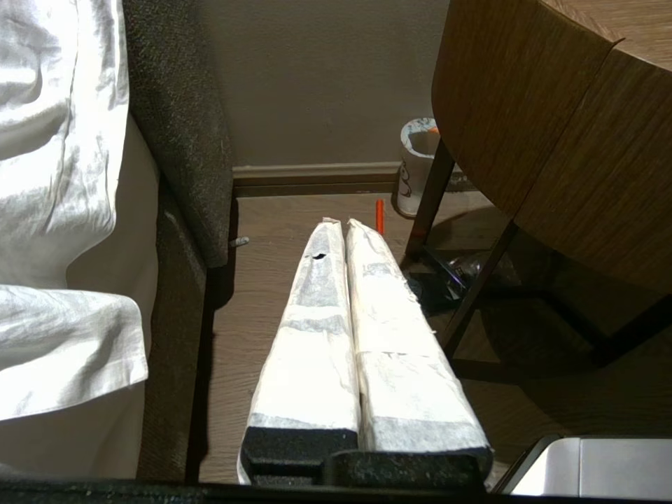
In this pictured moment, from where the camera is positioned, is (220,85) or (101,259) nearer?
(101,259)

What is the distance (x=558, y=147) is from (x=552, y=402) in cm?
58.0

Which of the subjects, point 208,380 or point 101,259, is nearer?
point 101,259

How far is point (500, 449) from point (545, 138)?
1.841ft

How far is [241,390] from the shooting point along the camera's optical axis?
729mm

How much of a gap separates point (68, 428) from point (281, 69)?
0.63 m

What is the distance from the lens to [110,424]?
1.021 ft

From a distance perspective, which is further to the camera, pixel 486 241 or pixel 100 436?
pixel 486 241

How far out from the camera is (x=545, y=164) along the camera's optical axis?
32.9cm

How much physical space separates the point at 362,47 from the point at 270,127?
0.735 feet

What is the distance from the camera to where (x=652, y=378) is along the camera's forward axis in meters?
0.78

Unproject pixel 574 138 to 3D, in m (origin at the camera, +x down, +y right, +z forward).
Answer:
(-0.072, 0.151, 0.300)

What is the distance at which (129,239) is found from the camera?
0.39 meters

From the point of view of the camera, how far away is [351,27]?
68.0 cm

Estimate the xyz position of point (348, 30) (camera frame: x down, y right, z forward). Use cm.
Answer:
(-33.2, 1.9, 68.4)

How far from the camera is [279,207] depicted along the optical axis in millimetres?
971

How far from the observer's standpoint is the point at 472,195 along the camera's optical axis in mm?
1007

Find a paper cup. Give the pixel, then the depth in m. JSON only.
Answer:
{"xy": [415, 164], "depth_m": 0.836}
